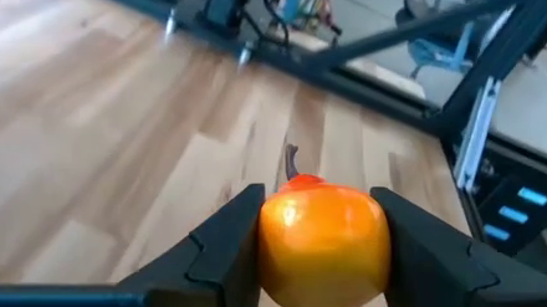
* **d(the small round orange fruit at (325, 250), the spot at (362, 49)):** 528 millimeters
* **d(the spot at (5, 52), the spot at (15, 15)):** 86 millimeters
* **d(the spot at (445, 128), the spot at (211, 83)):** 361 millimeters
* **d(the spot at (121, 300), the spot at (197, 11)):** 586 millimeters
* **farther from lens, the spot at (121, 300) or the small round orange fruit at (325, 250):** the small round orange fruit at (325, 250)
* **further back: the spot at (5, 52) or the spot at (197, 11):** the spot at (197, 11)
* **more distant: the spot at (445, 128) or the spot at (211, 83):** the spot at (445, 128)
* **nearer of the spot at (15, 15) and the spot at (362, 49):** the spot at (15, 15)
